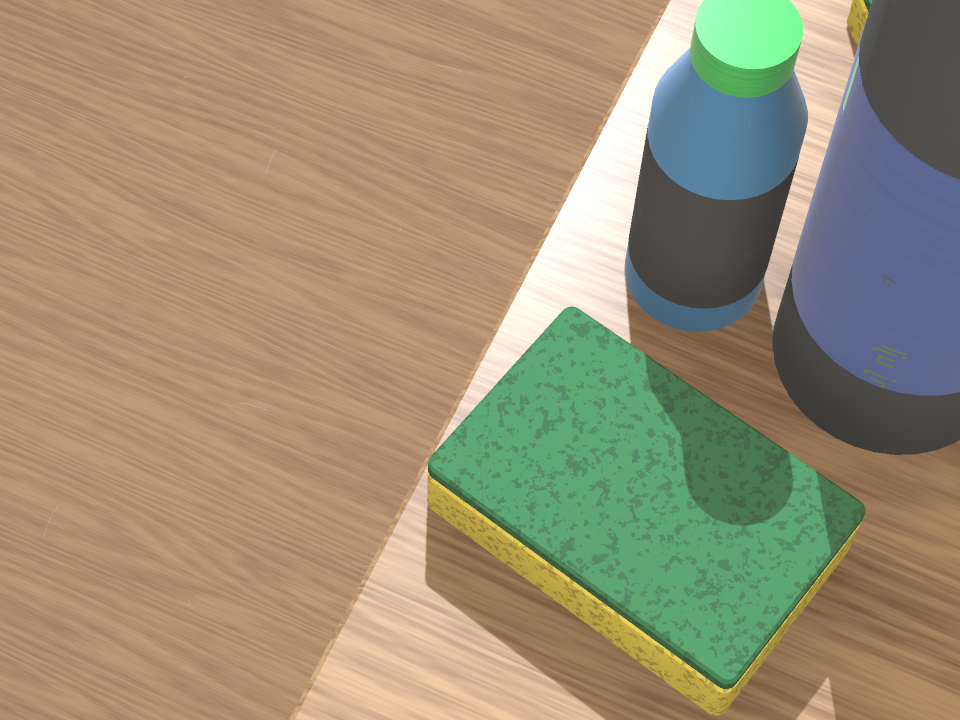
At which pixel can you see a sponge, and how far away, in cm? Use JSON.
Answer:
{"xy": [643, 507], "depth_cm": 61.7}

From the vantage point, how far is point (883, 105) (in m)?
0.535

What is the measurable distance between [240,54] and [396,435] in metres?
0.408

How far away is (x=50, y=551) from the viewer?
64.21 inches

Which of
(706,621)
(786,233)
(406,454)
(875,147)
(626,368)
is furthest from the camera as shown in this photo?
(406,454)

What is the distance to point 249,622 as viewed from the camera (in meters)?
1.607

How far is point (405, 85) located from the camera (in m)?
1.859

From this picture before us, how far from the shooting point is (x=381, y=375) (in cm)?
171.6

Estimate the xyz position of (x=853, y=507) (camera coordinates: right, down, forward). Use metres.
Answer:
(0.111, 0.044, 0.619)

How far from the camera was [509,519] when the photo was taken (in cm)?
61.4

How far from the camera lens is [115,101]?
1.841 m

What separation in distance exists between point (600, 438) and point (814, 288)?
0.255 feet

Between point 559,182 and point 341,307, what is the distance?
225 mm

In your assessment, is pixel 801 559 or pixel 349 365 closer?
pixel 801 559

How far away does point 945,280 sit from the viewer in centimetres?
57.0

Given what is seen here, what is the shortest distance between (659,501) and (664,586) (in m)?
0.027

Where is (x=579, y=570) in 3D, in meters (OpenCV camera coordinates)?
(0.029, 0.061, 0.607)

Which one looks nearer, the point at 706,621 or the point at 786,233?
the point at 706,621
